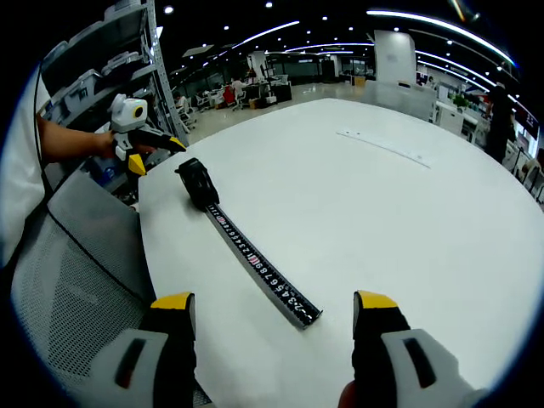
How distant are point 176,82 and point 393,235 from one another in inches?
275.30

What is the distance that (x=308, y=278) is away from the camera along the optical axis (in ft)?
0.647

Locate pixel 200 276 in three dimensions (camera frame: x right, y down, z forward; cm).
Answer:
(-10.2, 9.1, 21.6)

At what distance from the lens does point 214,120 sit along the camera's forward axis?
12.586 ft

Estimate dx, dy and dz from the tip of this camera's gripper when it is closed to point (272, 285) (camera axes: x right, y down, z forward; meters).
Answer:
(-0.008, 0.022, 0.060)

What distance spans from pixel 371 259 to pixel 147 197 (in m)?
0.524

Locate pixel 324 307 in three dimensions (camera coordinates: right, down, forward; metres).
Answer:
(0.052, 0.105, 0.168)

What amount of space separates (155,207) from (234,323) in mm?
331

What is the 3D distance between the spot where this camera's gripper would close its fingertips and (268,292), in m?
0.074

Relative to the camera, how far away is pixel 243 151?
18.96 inches

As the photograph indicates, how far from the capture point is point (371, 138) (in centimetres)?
44.8

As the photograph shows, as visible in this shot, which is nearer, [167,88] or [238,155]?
[238,155]

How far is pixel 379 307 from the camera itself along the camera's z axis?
82 mm

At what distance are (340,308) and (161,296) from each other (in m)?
0.233

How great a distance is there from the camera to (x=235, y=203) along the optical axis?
1.038 feet

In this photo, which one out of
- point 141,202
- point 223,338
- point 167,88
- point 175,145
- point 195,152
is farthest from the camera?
point 167,88

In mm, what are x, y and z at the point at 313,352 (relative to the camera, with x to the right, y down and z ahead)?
(37, 141, 133)

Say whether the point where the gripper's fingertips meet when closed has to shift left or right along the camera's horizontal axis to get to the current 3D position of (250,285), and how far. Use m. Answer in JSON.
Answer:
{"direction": "left", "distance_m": 0.034}

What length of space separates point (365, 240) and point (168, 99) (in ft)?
3.802

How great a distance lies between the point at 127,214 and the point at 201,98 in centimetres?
631.7

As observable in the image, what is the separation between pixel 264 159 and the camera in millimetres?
424

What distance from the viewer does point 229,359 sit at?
13.4 centimetres

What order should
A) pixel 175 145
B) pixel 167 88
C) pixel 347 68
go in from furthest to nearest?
pixel 347 68
pixel 167 88
pixel 175 145

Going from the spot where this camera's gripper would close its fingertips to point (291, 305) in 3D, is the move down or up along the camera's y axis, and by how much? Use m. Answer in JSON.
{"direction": "down", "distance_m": 0.037}

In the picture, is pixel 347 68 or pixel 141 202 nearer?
pixel 141 202

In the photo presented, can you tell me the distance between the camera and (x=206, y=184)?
291 millimetres

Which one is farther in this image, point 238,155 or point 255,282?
point 238,155
